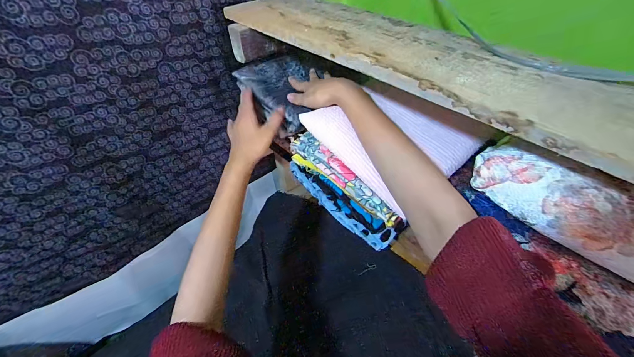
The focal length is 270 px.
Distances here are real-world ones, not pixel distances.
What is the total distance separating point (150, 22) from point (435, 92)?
458 mm

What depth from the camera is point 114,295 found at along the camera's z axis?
727 millimetres

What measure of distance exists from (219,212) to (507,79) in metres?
0.357

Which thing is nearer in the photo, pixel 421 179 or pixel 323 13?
pixel 421 179

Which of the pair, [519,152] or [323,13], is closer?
[519,152]

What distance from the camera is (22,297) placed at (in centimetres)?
50.5

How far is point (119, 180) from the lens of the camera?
520 millimetres

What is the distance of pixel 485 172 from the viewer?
0.291 metres

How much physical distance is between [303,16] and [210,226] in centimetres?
34.0

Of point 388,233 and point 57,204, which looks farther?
point 57,204

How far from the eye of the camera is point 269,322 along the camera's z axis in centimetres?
52.1

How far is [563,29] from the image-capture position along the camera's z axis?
43.9cm

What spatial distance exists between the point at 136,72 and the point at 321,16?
12.89 inches

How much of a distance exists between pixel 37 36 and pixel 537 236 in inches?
26.23

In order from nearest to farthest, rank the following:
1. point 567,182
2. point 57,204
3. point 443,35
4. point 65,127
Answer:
point 567,182, point 443,35, point 65,127, point 57,204

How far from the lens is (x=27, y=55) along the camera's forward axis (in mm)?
360

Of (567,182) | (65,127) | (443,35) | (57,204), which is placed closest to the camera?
(567,182)

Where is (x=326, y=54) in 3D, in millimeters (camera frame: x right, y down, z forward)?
(12, -160, 346)

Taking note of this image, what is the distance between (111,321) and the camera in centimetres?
73.1

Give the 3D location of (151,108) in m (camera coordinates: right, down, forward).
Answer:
(-0.310, -0.131, 0.503)

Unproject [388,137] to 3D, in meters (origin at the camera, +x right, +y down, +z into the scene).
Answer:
(0.088, -0.050, 0.332)

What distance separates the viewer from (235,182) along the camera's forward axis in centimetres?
37.8

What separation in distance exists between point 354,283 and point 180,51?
56.6 cm
